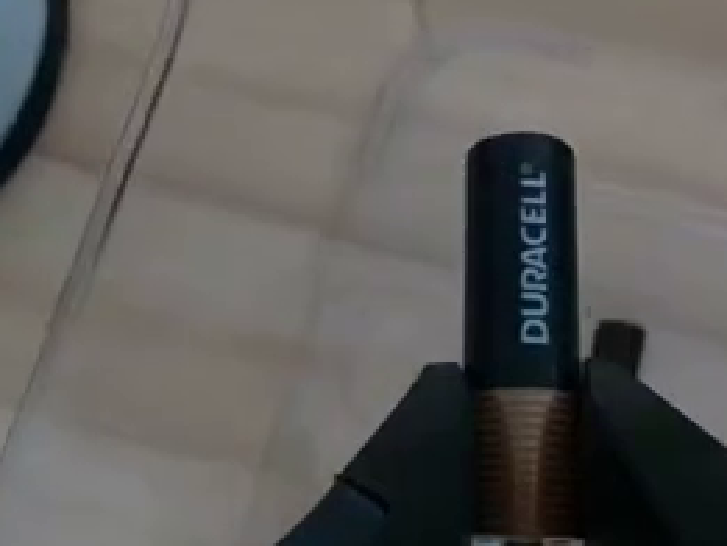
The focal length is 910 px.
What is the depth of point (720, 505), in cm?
6.8
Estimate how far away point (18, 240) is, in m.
0.210
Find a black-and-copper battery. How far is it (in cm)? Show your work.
Location: (519, 338)
Endpoints: (522, 135), (522, 544)
Size in the image = 544 - 135 = 409 px
True size ≈ 4.7 cm
Depth = focal length × true size / size in the image = 910 × 4.7 / 409 = 10.5 cm
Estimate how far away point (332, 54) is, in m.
0.211
